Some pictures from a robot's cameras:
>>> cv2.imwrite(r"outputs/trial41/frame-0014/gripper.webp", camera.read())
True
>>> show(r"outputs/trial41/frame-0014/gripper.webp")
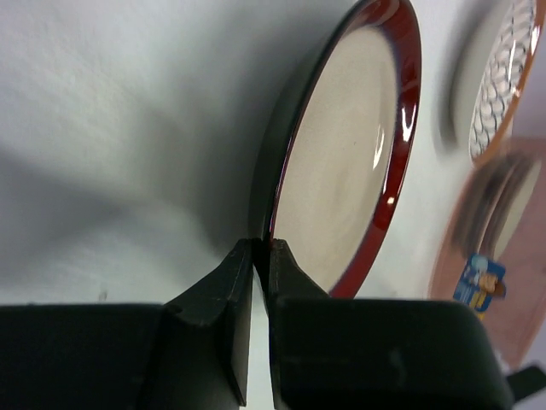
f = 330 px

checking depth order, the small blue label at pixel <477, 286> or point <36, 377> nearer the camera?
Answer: point <36, 377>
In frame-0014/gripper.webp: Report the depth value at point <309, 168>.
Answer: Depth: 0.184 m.
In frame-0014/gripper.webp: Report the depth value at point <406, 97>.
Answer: Approximately 0.239 m.
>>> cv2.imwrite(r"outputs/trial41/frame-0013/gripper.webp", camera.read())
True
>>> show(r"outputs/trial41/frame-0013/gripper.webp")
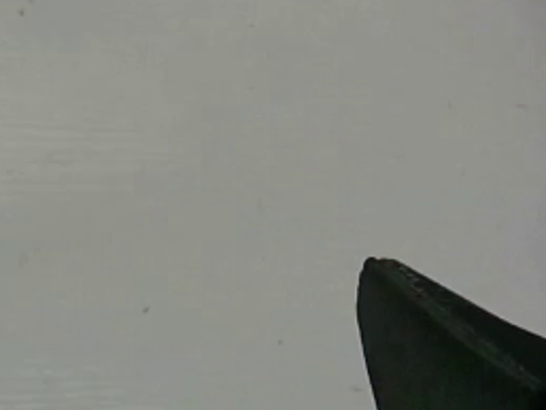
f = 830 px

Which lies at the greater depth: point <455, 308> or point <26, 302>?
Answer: Point <26, 302> sits farther back.
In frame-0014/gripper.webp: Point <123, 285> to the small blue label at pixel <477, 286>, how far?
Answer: They're about 0.535 m apart.
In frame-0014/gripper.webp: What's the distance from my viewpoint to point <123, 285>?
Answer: It's roughly 0.149 m from the lens.
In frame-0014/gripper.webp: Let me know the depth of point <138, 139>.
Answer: The camera is 0.132 m from point <138, 139>.
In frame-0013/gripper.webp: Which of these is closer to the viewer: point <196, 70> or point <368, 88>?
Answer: Point <196, 70> is nearer the lens.
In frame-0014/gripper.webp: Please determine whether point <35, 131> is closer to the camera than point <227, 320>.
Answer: No
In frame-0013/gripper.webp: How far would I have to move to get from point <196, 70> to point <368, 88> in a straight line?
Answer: It comes to 0.104 m.
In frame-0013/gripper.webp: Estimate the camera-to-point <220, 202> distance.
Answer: 0.381 m from the camera.
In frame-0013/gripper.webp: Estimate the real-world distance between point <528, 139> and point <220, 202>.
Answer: About 0.221 m apart.
